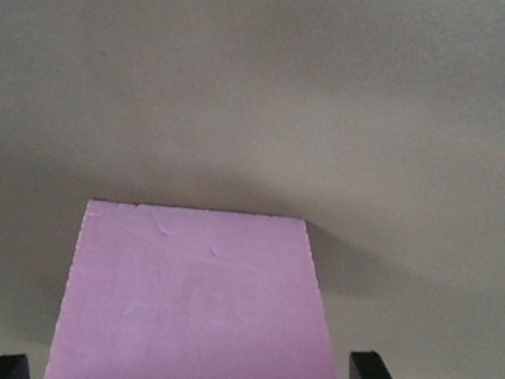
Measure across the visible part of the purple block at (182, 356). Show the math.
Physical size ≈ 5.9 cm
Edges: (50, 356), (330, 356)
Size in pixels = 330 − 50 = 280 px
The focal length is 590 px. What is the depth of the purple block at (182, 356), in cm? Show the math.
Distance from the camera = focal length × physical size / size in pixels = 590 × 5.9 / 280 = 12.4 cm
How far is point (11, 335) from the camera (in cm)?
21.4
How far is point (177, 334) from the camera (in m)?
0.13
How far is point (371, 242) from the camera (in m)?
0.17
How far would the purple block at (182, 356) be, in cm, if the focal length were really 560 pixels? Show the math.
Distance from the camera = focal length × physical size / size in pixels = 560 × 5.9 / 280 = 11.8 cm
